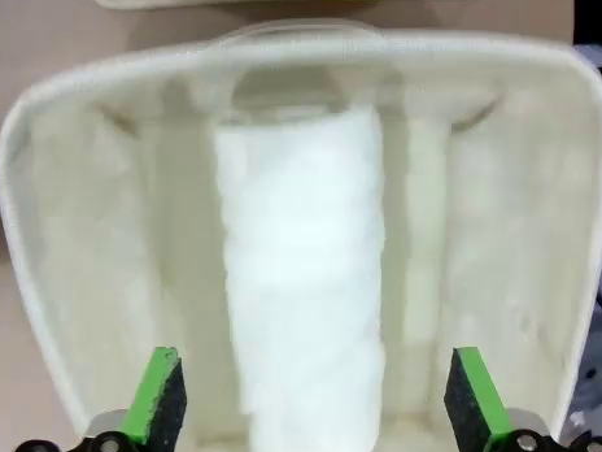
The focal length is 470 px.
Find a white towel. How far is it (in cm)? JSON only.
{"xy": [300, 182], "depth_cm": 17.5}
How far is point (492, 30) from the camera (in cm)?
24.2
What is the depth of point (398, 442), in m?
0.318
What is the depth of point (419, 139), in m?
0.260
